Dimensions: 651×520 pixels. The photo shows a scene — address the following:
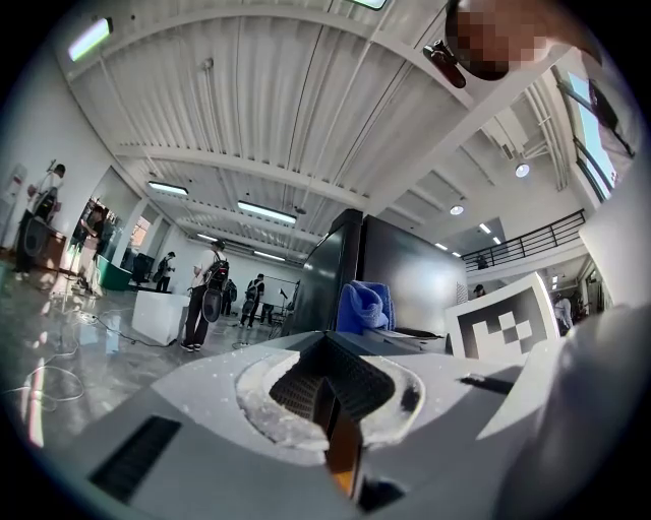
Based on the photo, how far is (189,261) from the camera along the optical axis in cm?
417.5

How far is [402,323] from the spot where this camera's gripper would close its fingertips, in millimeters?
194

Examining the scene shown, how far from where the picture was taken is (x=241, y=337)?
3.00 meters

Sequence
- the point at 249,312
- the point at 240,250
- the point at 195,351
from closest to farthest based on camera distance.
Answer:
the point at 195,351, the point at 249,312, the point at 240,250

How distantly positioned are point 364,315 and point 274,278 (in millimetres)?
4736

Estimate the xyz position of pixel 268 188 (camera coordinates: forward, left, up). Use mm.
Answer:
(2690, 1064, 1306)

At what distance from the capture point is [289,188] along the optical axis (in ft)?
8.64

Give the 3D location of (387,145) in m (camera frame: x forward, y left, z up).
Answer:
(1.566, -0.773, 1.367)

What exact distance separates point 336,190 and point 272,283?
11.066 feet

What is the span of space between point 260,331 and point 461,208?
19.928 ft

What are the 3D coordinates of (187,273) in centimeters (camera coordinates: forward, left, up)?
(409.5, 451.2, -56.5)

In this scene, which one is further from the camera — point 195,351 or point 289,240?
point 289,240

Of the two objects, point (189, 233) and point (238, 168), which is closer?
point (238, 168)

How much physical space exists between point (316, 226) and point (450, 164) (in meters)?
3.16

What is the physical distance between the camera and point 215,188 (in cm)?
281.2

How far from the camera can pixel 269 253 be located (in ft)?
15.72

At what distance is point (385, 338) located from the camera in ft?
0.44

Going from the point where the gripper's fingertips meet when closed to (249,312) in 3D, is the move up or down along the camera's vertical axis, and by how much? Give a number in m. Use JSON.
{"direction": "down", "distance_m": 1.541}

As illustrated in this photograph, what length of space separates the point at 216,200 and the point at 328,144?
10.390ft

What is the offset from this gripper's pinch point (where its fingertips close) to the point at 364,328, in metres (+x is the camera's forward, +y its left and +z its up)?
(0.061, -0.041, -0.033)

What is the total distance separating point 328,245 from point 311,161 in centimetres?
218.1

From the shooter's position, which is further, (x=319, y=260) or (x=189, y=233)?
(x=189, y=233)

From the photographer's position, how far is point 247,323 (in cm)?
415.0

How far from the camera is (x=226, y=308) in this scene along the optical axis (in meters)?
4.32

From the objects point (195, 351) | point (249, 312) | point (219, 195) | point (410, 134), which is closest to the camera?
point (410, 134)

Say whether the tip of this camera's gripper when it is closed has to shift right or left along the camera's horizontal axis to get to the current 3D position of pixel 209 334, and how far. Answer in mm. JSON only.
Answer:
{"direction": "left", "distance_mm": 2426}

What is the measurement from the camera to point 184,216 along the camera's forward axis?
3.91m
